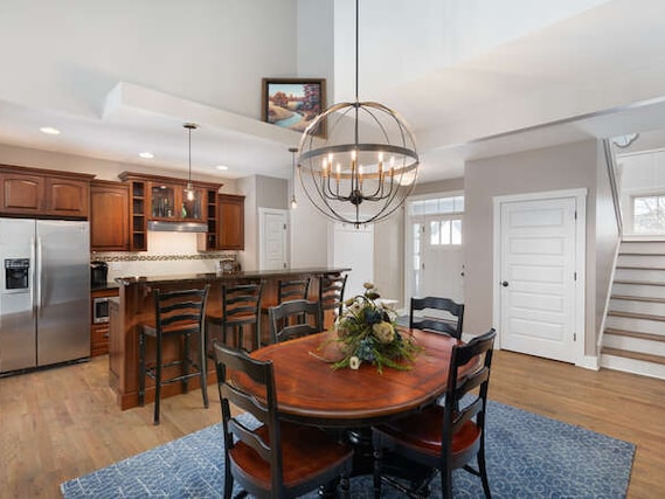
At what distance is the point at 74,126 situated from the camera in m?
3.66

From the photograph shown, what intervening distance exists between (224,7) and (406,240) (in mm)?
4771

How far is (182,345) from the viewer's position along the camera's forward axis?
3552 mm

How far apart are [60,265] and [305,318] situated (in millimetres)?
2905

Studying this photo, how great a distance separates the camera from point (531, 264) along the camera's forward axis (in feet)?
15.6

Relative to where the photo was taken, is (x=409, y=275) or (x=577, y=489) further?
(x=409, y=275)

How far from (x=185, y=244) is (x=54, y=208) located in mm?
1884

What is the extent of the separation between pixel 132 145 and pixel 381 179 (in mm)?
3490

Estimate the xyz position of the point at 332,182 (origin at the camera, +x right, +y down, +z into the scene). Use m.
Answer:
(0.00, -1.20, 6.61)

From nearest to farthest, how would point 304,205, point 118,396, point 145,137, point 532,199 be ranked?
point 118,396 → point 145,137 → point 532,199 → point 304,205

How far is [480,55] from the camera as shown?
277cm

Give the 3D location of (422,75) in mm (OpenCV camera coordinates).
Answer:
(770, -1489, 3136)

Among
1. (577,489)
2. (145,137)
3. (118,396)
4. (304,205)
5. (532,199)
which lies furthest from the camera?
(304,205)

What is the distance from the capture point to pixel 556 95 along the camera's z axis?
10.6 ft

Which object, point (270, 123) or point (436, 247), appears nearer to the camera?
point (270, 123)

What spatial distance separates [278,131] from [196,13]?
155 centimetres

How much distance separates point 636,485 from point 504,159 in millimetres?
3821

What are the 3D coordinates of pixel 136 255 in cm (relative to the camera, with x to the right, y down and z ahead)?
(-287, 9, 535)

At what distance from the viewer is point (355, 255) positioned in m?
6.61

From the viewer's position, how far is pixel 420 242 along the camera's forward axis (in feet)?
23.0

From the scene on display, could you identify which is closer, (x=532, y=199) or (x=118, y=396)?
(x=118, y=396)

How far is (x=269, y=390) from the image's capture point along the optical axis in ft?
4.62

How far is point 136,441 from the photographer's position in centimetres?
267
